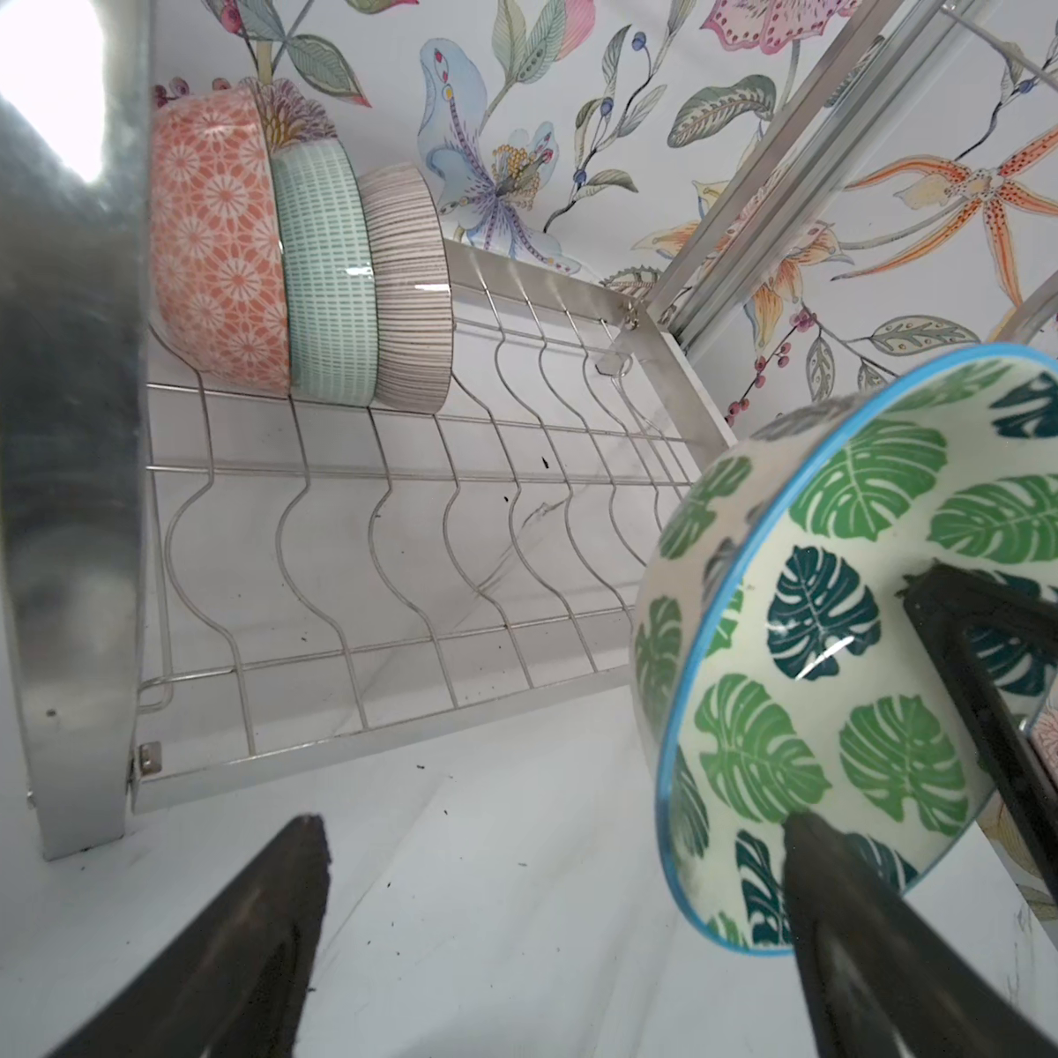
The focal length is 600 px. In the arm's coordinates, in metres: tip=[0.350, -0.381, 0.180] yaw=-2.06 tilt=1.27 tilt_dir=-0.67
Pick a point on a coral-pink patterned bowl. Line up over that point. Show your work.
Coral-pink patterned bowl: at (216, 251)
Spot straight below the gripper: (295, 995)
Offset right in the image: about -0.108 m
Offset up in the image: about 0.185 m
Image right, in the arm's axes = (cos(yaw), sin(yaw)) = (cos(-2.06), sin(-2.06)) = (-0.470, -0.883)
Image up, in the arm's axes = (-sin(yaw), cos(yaw)) = (0.883, -0.470)
Move = offset right * image right + offset up * image up = -0.108 * (-0.470, -0.883) + 0.185 * (0.883, -0.470) = (0.214, 0.008) m
New position = tip + move = (0.350, -0.381) + (0.214, 0.008) = (0.564, -0.373) m
Distance to move = sqrt(0.214^2 + 0.008^2) = 0.214 m
Lined up before moving (within 0.02 m)? 0.214 >= 0.02, so no
